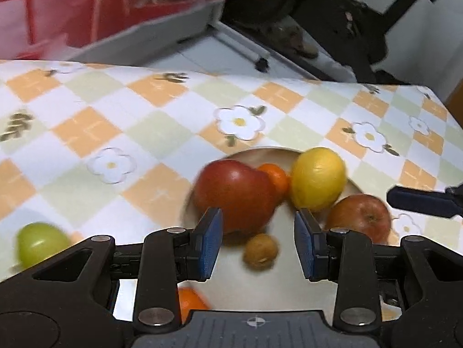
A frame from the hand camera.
Should the lemon go left or right if it is to be horizontally centred in this photo?
left
Should the beige plate near (x=287, y=278) go down or up in the frame in order to reach the lemon?
up
Is the lemon too wide to fit in a gripper that opens to 1 in? Yes or no?
yes
